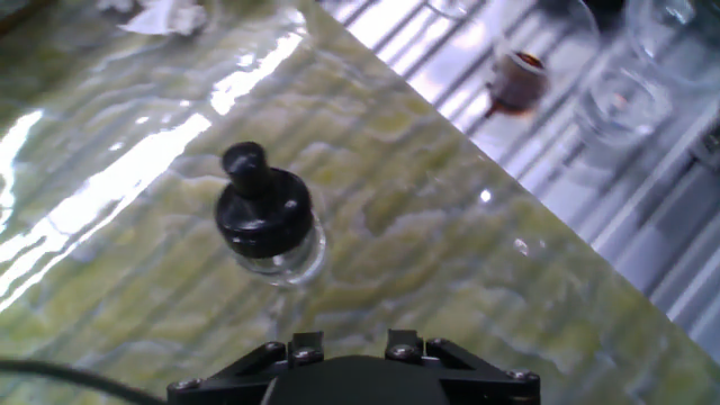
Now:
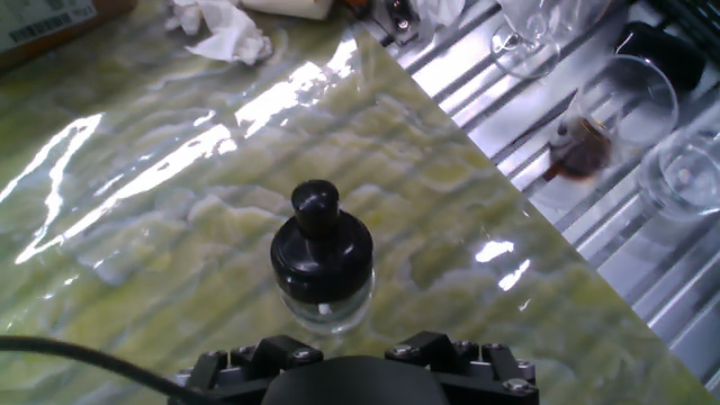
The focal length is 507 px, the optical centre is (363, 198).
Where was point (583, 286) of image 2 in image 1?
[528, 217]
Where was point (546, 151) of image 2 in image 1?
[484, 90]
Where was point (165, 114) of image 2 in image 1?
[112, 93]
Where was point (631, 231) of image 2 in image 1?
[571, 159]
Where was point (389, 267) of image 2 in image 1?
[344, 219]
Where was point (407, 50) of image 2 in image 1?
[341, 2]
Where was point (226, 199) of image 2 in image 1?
[181, 171]
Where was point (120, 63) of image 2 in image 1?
[60, 48]
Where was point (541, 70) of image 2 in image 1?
[475, 8]
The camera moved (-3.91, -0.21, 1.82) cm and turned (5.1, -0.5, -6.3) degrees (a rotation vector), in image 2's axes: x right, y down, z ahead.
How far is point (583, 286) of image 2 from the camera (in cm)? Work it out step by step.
In image 1: (528, 217)
Lens distortion: small
Corrected for the turn = (528, 217) rotated by (-5.1, 0.5, 6.3) degrees = (529, 281)
Shift in x = 529 - 583 = -54 px
Pixels from centre = 529 - 363 = 166 px
Depth = (focal length * move right - pixels from centre * move ahead) / shift = (507 * (-3.91) - 166 * 1.82) / (-54) = (-1982.37 - 302.12) / (-54) = -2284.49 / (-54) = 42.3 cm
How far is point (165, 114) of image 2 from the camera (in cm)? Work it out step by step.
In image 1: (112, 93)
Lens distortion: small
Corrected for the turn = (112, 93) rotated by (-5.1, 0.5, 6.3) degrees = (132, 114)
Shift in x = 132 - 165 = -33 px
Pixels from centre = 132 - 363 = -231 px
Depth = (focal length * move right - pixels from centre * move ahead) / shift = (507 * (-3.91) - (-231) * 1.82) / (-33) = (-1982.37 - (-420.42)) / (-33) = -1561.95 / (-33) = 47.3 cm
